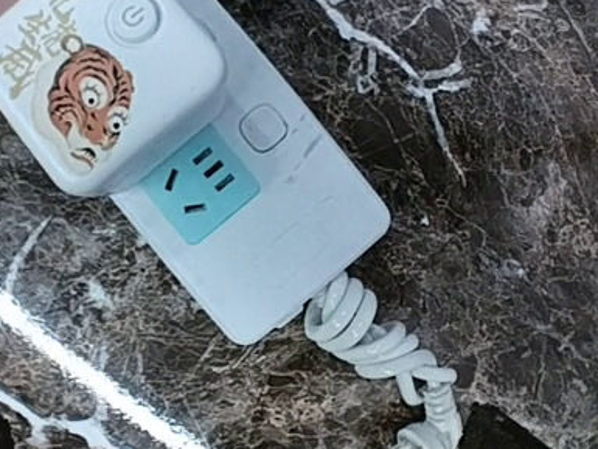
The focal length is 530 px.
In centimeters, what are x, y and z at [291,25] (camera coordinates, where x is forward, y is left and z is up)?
(22.2, 0.2, 8.7)

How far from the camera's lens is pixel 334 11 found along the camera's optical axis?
225mm

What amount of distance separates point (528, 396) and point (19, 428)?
255 mm

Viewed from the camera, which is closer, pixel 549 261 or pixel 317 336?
pixel 317 336

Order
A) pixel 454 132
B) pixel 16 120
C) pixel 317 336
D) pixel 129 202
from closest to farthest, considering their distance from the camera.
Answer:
pixel 16 120, pixel 129 202, pixel 317 336, pixel 454 132

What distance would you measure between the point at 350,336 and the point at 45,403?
13.9 cm

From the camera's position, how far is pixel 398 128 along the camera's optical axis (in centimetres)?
23.4

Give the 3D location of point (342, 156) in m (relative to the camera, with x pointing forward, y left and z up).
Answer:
(0.200, -0.017, 0.026)

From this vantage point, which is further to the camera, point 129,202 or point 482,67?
point 482,67

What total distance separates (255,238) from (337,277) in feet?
0.121

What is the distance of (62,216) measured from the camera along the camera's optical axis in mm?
210

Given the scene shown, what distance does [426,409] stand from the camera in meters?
0.234

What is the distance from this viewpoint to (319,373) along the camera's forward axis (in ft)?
0.774

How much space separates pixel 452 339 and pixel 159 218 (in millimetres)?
150

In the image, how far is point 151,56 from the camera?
12.6cm

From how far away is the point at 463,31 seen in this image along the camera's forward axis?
0.237 metres

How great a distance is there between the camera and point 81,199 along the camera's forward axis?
0.692 feet

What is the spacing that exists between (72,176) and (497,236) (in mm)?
197

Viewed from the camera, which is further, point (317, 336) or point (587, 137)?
point (587, 137)

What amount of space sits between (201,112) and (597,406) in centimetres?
27.8

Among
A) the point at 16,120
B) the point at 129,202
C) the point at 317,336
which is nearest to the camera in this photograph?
the point at 16,120

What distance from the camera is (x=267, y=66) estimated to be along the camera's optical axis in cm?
19.3

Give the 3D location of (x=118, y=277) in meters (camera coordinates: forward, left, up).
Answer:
(0.216, 0.076, -0.023)
